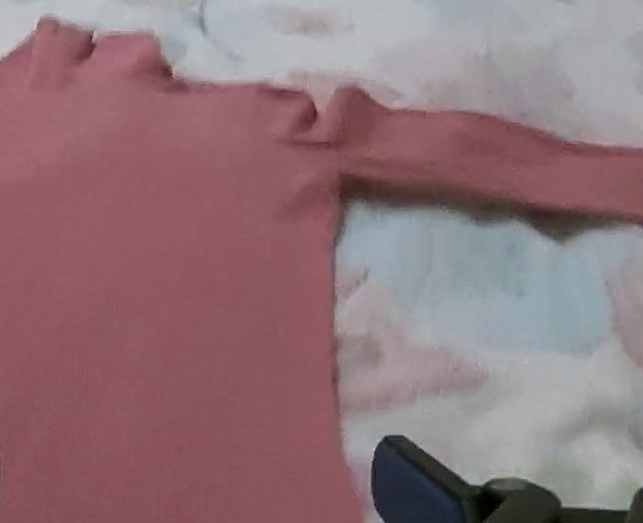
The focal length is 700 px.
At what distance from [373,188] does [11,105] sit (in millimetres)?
284

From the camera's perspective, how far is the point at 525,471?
28.9 cm

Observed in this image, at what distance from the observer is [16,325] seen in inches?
12.39

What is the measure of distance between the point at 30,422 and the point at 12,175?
19.6 centimetres

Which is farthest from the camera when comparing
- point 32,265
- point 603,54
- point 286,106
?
point 603,54

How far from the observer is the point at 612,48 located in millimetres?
679

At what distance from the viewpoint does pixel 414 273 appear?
0.39 m

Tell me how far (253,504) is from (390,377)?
0.10m

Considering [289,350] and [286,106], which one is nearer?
[289,350]

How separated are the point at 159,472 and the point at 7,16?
57.3 cm

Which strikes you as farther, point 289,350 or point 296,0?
point 296,0

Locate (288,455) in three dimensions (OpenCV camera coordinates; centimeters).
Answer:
(-1.2, 7.9, 28.2)

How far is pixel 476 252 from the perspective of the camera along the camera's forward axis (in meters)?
0.41

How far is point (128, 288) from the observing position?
0.34 m

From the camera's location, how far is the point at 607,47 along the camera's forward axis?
67.9 cm

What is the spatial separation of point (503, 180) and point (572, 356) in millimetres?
179

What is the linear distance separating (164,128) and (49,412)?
24.9 cm

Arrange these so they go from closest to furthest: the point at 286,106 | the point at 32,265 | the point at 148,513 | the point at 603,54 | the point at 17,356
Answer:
the point at 148,513
the point at 17,356
the point at 32,265
the point at 286,106
the point at 603,54

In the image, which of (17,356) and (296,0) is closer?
(17,356)

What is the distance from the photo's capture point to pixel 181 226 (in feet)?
1.27

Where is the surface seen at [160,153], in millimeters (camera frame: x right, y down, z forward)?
(-102, -70, 444)

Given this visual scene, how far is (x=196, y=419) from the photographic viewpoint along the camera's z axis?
0.29 m

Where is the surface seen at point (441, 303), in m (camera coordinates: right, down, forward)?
(0.063, 0.022, 0.370)
